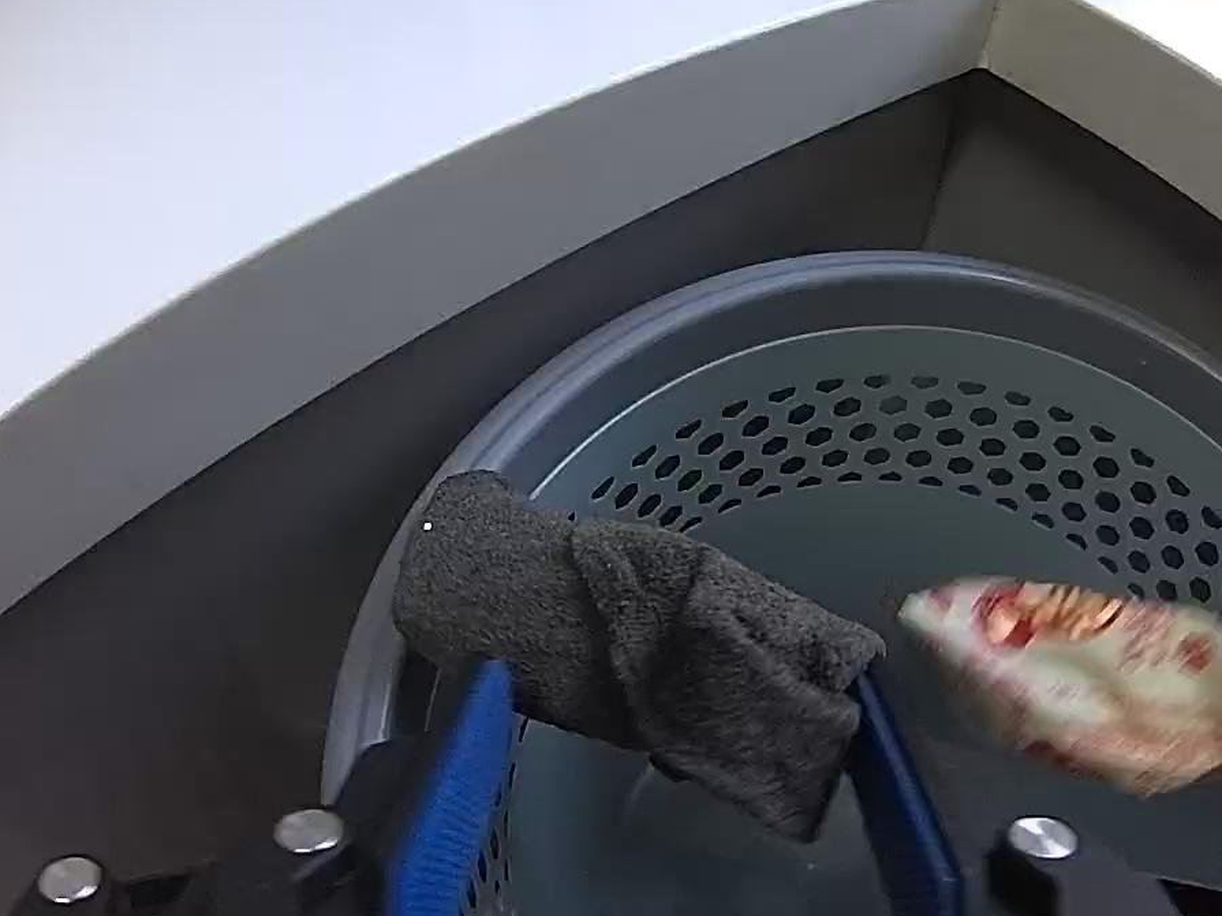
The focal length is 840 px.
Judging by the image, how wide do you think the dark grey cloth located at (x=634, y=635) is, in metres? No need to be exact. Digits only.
0.03
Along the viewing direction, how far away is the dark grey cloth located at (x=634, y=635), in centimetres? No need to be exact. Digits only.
12
